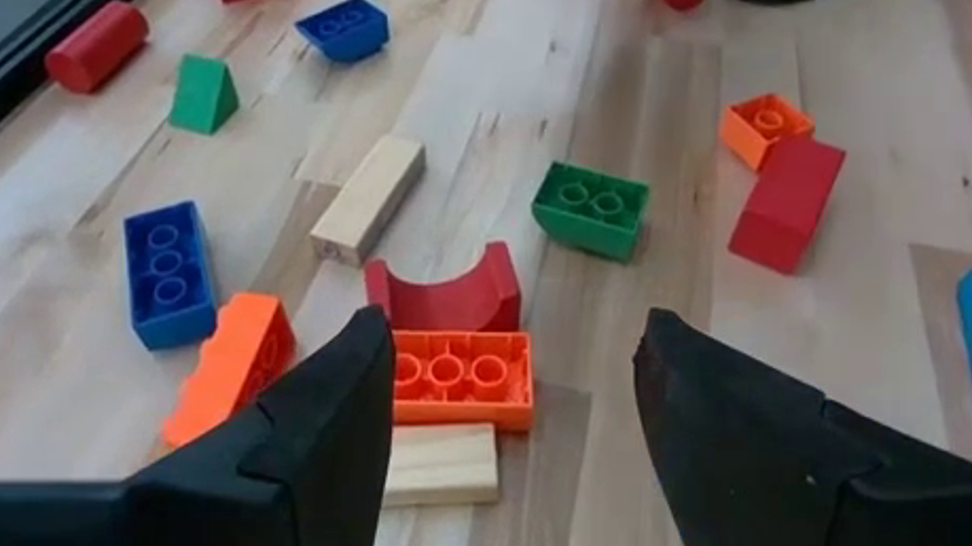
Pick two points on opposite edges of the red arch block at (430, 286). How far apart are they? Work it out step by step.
True size ≈ 6.0 cm
Endpoints: (365, 286), (517, 286)
Apparent size = 517 − 365 = 152 px
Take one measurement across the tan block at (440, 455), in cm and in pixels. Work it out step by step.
True size ≈ 2.7 cm
Endpoints: (439, 425), (442, 505)
Apparent size = √((442 − 439)² + (505 − 425)²) = 80 px
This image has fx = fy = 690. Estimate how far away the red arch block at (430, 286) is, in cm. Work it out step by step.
Distance = focal length × true size ÷ apparent size = 690 × 6.0 ÷ 152 = 27.2 cm
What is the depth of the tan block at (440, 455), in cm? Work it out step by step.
Distance = focal length × true size ÷ apparent size = 690 × 2.7 ÷ 80 = 23.3 cm
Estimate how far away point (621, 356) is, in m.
0.282
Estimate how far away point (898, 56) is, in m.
0.413
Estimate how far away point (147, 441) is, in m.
0.263
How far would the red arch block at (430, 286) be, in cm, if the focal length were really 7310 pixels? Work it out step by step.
Distance = focal length × true size ÷ apparent size = 7310 × 6.0 ÷ 152 = 288.6 cm
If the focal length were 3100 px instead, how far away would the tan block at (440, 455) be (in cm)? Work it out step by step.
Distance = focal length × true size ÷ apparent size = 3100 × 2.7 ÷ 80 = 104.6 cm
